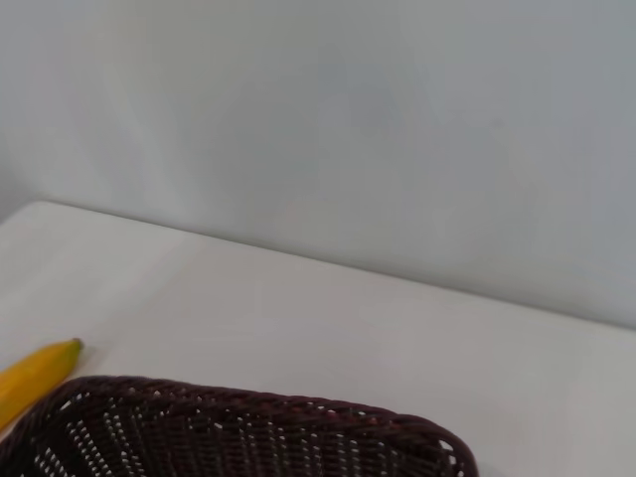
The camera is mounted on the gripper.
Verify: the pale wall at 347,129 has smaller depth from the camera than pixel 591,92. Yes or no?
no

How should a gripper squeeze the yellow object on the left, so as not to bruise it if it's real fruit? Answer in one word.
Gently

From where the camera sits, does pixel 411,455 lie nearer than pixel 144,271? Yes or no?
yes

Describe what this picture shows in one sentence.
A dark brown woven basket sits at the bottom of the view on a white surface, with a yellow, banana-like object with a green tip to its left and a plain pale wall behind.

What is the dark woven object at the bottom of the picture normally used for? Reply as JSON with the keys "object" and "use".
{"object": "basket", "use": "holding or carrying things"}

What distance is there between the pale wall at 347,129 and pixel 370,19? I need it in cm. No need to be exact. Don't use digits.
ten centimetres

